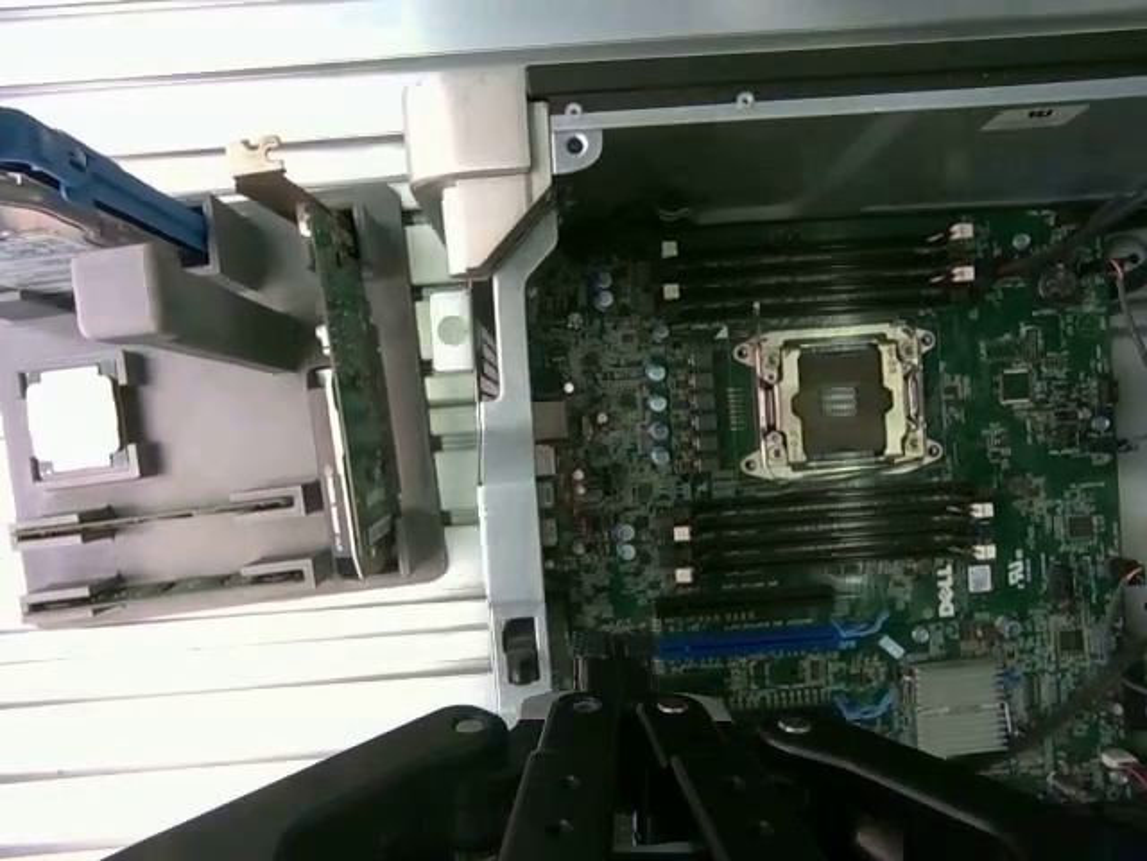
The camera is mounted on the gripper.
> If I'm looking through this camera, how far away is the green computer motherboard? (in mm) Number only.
359
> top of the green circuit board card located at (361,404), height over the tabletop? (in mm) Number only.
83
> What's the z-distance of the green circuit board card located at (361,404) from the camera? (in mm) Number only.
309
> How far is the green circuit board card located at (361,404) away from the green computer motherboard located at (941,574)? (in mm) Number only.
298
